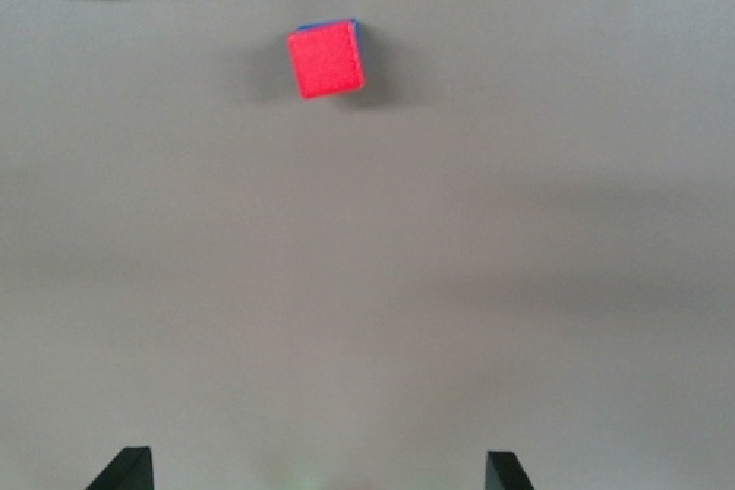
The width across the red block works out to 2.2 inches.
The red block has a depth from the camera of 17.5 inches.
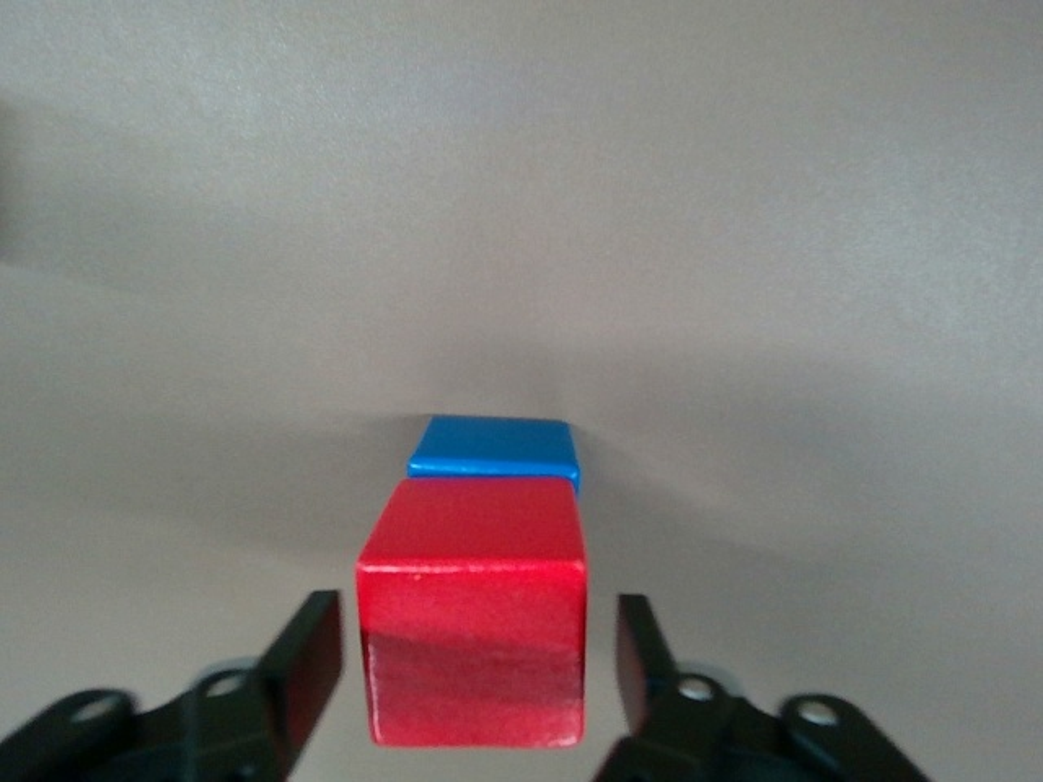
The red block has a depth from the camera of 5.4 inches.
